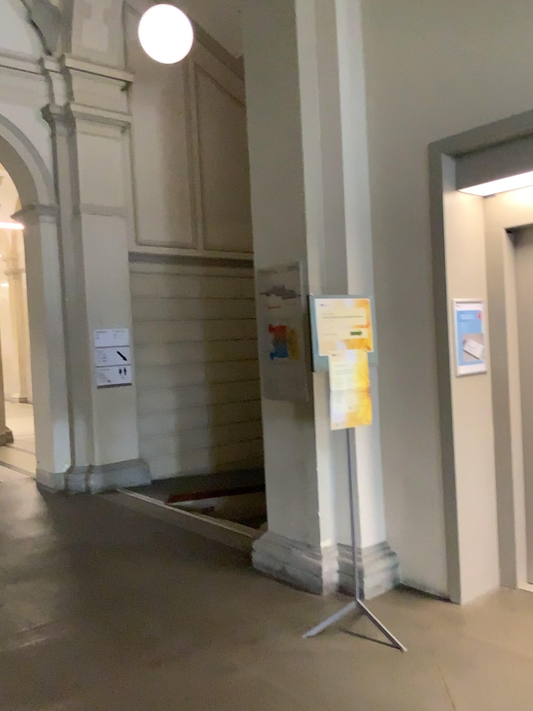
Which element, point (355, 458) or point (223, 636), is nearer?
point (223, 636)

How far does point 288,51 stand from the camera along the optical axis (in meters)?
4.05

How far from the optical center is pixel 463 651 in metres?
3.13

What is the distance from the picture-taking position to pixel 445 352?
361 centimetres

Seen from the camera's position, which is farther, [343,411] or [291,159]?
[291,159]

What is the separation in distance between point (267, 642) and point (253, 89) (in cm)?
340

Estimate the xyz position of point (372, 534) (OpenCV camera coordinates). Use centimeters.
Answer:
(67, 112, 393)

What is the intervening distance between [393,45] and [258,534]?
360cm

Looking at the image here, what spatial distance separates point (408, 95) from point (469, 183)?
0.69m

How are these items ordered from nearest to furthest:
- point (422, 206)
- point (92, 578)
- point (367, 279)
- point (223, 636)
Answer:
point (223, 636) < point (422, 206) < point (367, 279) < point (92, 578)

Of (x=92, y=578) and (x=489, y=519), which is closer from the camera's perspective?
(x=489, y=519)

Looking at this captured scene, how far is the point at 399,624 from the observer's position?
3437 millimetres

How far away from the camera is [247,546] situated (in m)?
4.84

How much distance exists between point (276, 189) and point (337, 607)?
2.65 metres

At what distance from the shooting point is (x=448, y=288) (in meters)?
3.60

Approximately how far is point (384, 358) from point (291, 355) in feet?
2.00

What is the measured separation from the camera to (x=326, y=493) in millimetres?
3925

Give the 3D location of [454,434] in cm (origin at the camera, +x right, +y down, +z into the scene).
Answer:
(109, 46, 362)

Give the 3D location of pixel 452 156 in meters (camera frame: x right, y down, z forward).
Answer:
(1.07, -1.15, 3.61)

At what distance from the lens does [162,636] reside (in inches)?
134

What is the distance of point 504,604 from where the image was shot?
3.67 m

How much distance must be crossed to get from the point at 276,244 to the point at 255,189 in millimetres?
401

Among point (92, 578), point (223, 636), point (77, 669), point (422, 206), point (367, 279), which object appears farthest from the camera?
point (92, 578)
